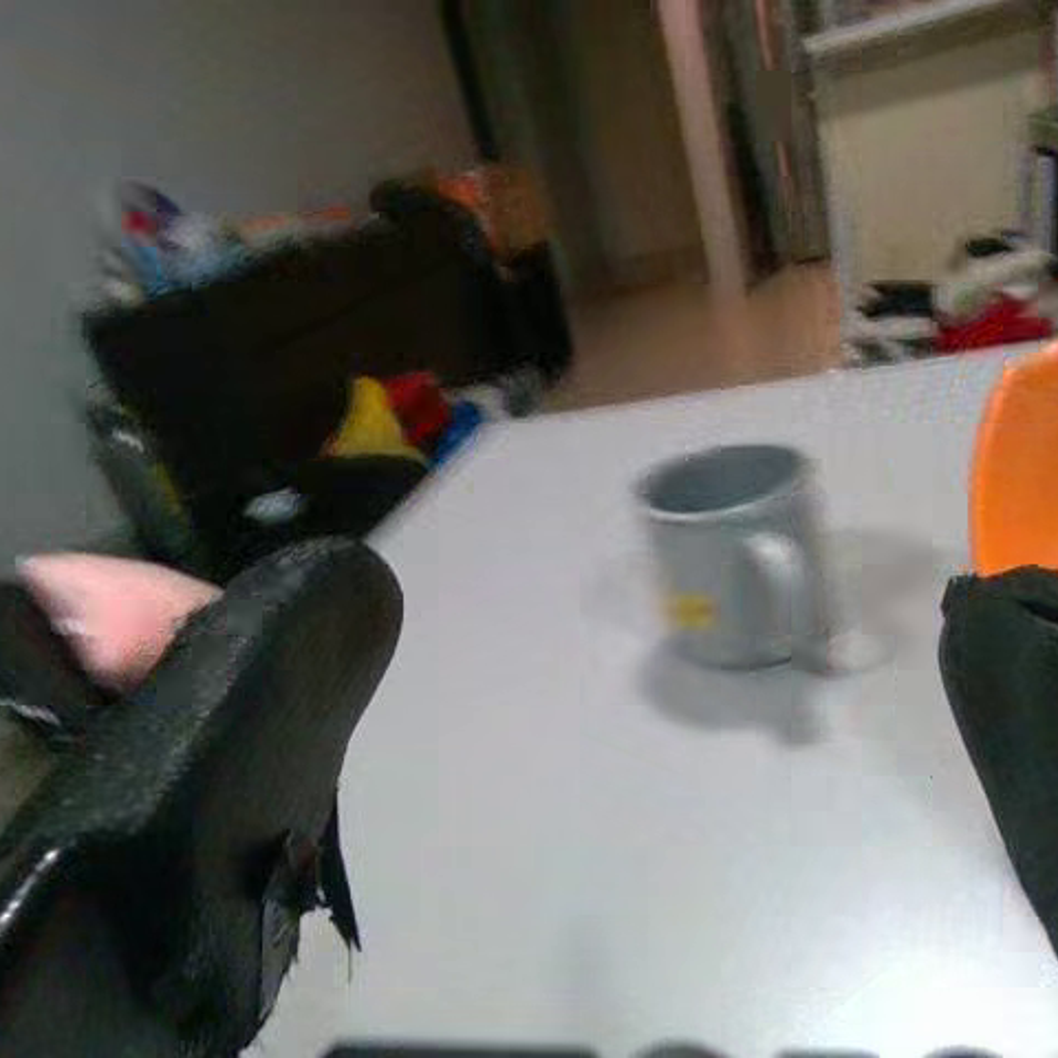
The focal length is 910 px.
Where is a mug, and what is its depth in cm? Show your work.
Position in the image: (748, 571)
Opposite edges: (660, 572), (817, 550)
Span in pixels = √((817 - 660)² + (572 - 550)²) = 159 px
Physical span ≈ 7.1 cm
Distance = focal length × physical span / span in pixels = 910 × 7.1 / 159 = 40.6 cm
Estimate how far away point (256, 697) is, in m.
0.069
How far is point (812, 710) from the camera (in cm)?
37.4
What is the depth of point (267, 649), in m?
0.072
